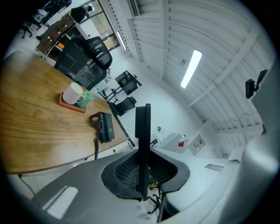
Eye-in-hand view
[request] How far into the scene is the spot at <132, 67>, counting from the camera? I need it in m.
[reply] about 3.021 metres
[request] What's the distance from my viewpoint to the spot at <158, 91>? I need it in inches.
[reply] about 96.1 inches
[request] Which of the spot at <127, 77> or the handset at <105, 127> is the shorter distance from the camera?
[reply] the handset at <105, 127>
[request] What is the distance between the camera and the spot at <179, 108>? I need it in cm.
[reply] about 214.1 centimetres
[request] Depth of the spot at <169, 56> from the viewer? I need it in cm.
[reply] about 159.6 centimetres
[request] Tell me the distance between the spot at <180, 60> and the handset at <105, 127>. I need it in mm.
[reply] about 1827 millimetres
